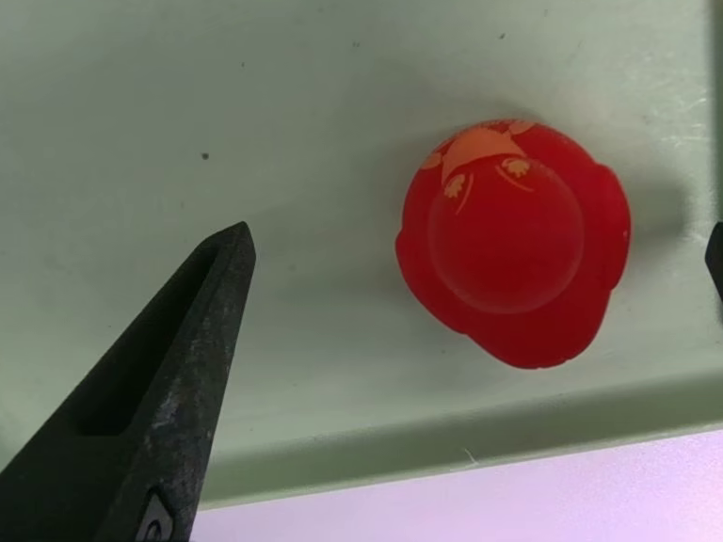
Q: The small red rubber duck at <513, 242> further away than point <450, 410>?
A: No.
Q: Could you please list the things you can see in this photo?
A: A red toy duck, a pale tray-like surface, black gripper fingers and a pinkish-purple surface.
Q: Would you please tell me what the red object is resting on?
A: A pale, tray-like surface.
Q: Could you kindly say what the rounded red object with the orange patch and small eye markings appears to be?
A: It appears to be a toy rubber duck seen from above.
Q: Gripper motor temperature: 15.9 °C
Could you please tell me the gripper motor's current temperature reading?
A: The gripper motor temperature reads 15.9 °C.
